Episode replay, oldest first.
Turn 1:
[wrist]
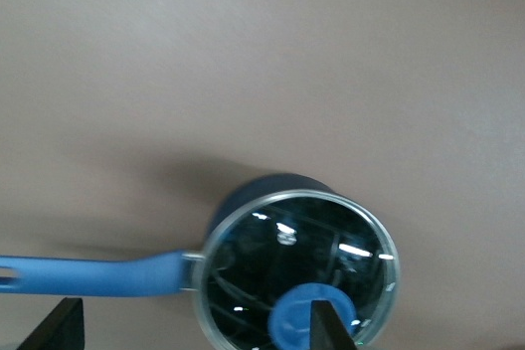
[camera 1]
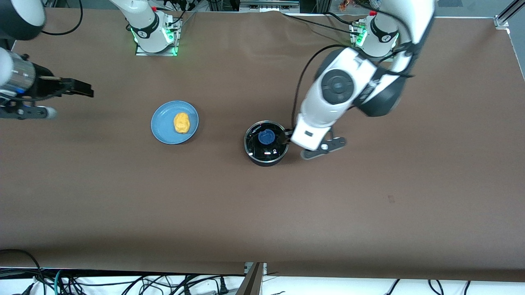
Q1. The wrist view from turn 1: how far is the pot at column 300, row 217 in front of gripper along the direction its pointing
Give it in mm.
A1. 132

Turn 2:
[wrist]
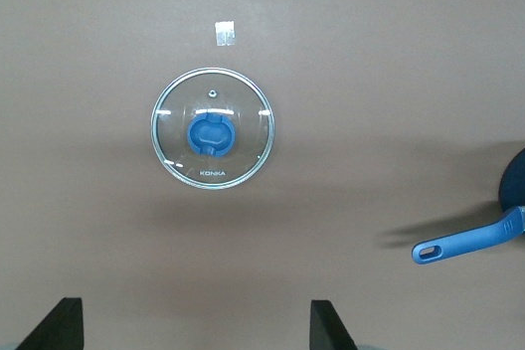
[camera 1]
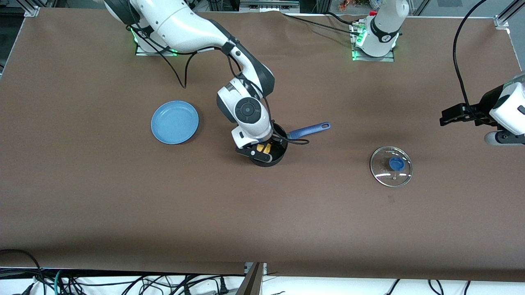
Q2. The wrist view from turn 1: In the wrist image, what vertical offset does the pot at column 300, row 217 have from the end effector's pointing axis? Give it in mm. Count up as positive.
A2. 8

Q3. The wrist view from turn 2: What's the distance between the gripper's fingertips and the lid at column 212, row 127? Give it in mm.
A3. 340

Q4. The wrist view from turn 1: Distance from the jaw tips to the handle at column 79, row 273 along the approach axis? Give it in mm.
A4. 118

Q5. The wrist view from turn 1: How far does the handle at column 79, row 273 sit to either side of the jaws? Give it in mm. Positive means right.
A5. -96

